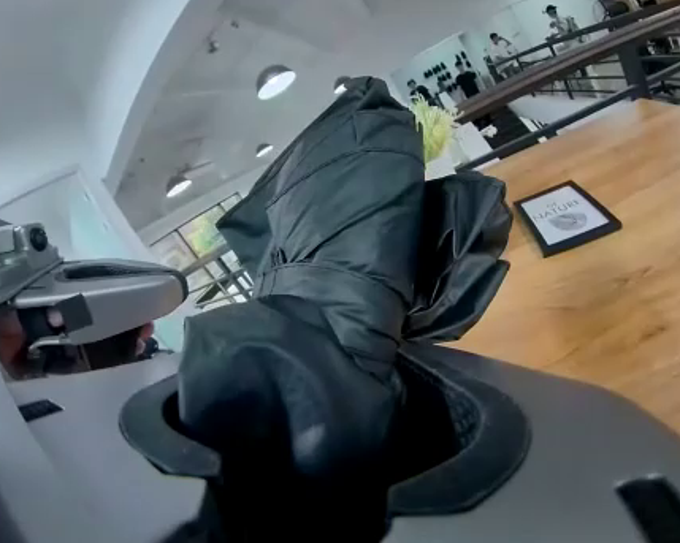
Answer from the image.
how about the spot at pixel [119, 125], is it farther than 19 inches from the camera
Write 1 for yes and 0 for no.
1
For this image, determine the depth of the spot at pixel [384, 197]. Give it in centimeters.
About 9.7 centimeters
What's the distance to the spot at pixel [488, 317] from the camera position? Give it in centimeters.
About 34.4 centimeters
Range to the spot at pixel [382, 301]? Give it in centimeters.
About 9.2 centimeters
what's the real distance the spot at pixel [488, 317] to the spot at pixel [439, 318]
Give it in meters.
About 0.297 meters
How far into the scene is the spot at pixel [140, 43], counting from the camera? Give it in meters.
About 0.761 meters
